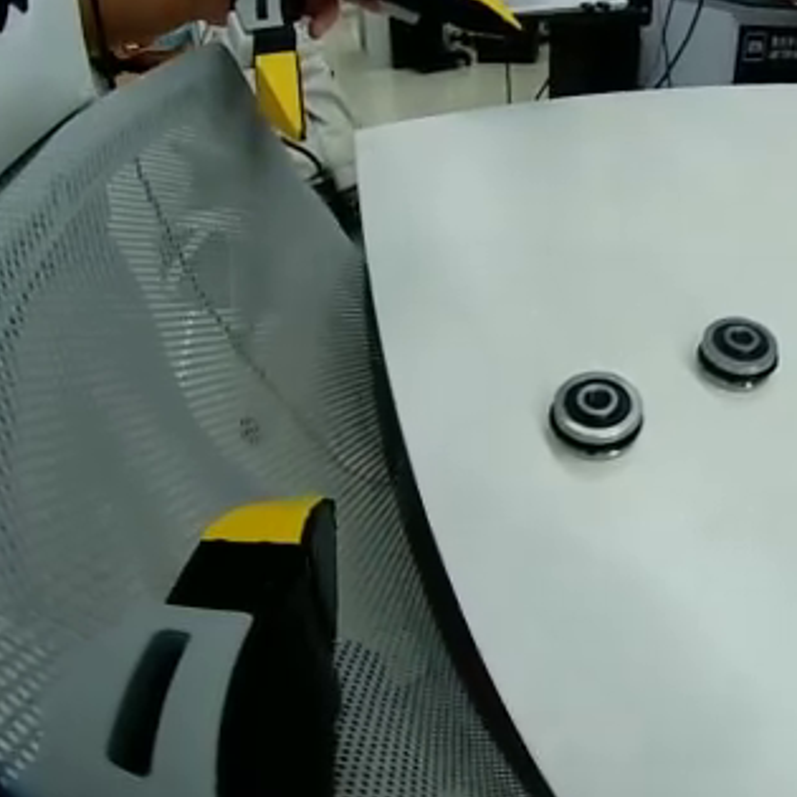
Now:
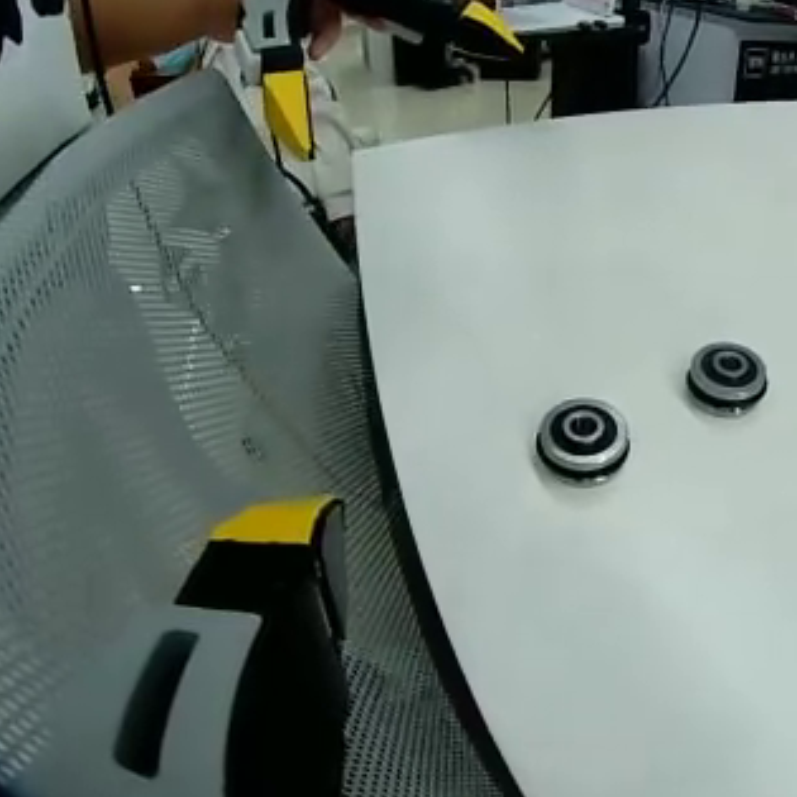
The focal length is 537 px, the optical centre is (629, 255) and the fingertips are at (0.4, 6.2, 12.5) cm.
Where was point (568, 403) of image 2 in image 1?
[581, 376]
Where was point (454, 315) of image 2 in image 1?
[460, 289]
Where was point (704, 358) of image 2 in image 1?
[715, 332]
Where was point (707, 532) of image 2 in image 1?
[720, 507]
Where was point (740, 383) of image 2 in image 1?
[751, 357]
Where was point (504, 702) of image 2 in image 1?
[516, 679]
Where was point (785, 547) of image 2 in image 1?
out of view
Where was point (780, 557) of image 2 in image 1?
[793, 534]
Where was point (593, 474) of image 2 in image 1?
[606, 447]
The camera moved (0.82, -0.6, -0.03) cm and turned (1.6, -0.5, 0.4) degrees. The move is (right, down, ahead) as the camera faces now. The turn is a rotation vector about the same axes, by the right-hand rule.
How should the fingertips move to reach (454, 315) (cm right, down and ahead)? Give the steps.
Match in image 1: (460, 289)
Lens distortion: too large to triangulate
Depth by eye ≈ 33.4 cm
Right of the camera ≈ -11.4 cm
Down from the camera ≈ 3.9 cm
From the fingertips = (right, down, depth) - fingertips = (-11.4, 3.9, 33.4) - (0.4, 6.2, 12.5) = (-11.8, -2.3, 20.9) cm
Between the fingers? no
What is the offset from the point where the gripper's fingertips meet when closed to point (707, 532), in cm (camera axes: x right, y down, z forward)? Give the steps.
Match in image 1: (720, 507)
Lens distortion: noticeable, but triangulation still works here
With the camera's turn undone = (720, 507) rotated by (-1.6, 0.5, -0.4) degrees = (728, 525)
Parallax in x = 728 - 707 = 21 px
Pixels from centre = 728 - 629 = 99 px
Depth = (focal length · move right - pixels from centre · move ahead) / parallax = (537 · 0.82 - 99 · (-0.03)) / 21 = (440.34 - (-2.97)) / 21 = 443.31 / 21 = 21.1 cm
Right of the camera ≈ 3.4 cm
Down from the camera ≈ 12.1 cm
From the fingertips = (right, down, depth) - fingertips = (3.4, 12.1, 21.1) - (0.4, 6.2, 12.5) = (3.0, 5.9, 8.6) cm
Between the fingers? no
